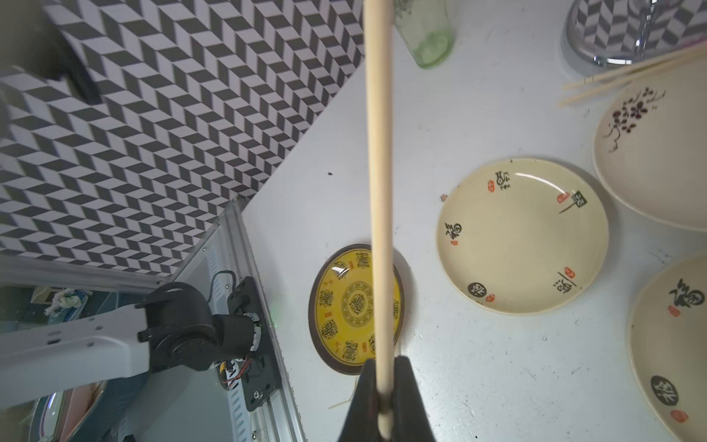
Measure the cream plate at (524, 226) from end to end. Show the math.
Real size ≈ 15.2 cm
Edges: (522, 158), (522, 314)
Size in the image = 314 - 158 = 156 px
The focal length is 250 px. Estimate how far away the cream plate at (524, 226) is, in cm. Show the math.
Depth = focal length · real size / size in the image = 250 · 15.2 / 156 = 24.4 cm
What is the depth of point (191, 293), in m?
0.33
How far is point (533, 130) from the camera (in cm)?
28.7
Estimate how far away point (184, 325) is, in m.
0.30
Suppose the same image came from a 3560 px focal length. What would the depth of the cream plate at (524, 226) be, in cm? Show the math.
Depth = focal length · real size / size in the image = 3560 · 15.2 / 156 = 346.9 cm
